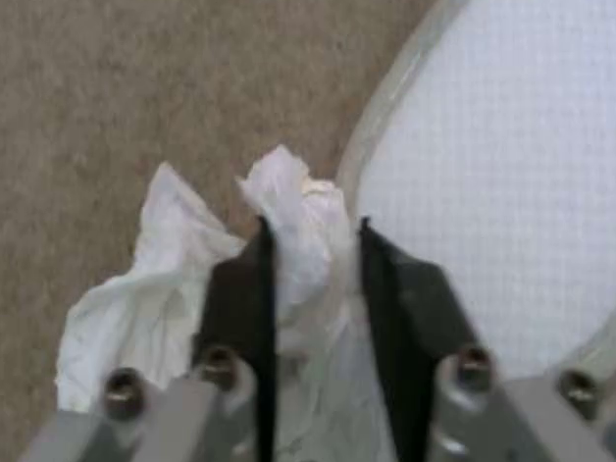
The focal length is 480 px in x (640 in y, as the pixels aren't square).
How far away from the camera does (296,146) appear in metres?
0.16

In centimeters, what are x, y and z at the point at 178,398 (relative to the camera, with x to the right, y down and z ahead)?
(-2.0, 1.9, 7.1)

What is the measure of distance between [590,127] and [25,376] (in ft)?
0.58

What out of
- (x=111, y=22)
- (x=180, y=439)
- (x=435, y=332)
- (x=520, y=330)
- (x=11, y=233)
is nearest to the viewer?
(x=180, y=439)

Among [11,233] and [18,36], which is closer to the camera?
[11,233]

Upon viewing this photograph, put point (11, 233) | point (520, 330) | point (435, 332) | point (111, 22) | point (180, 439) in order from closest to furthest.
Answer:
point (180, 439) < point (435, 332) < point (520, 330) < point (11, 233) < point (111, 22)

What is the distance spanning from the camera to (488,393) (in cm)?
7.8

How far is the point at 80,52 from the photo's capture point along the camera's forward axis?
0.18 meters

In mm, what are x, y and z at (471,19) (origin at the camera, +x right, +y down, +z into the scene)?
(53, -51, 160)

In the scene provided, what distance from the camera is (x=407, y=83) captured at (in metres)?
0.16

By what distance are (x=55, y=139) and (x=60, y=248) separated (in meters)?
0.04

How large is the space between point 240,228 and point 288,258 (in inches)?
1.48

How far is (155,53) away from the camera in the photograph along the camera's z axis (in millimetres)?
182

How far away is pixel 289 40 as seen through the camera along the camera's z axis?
18.1 cm

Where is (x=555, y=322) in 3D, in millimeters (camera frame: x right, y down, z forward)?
(64, 18, 127)

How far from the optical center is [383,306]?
0.353 ft

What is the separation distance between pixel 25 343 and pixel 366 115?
0.398ft

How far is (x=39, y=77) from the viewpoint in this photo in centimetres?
18.1

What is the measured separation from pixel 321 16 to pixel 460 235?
0.09 meters

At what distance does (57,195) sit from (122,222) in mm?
27

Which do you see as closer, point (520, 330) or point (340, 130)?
point (520, 330)

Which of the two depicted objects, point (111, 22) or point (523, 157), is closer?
point (523, 157)

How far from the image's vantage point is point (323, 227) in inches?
4.98
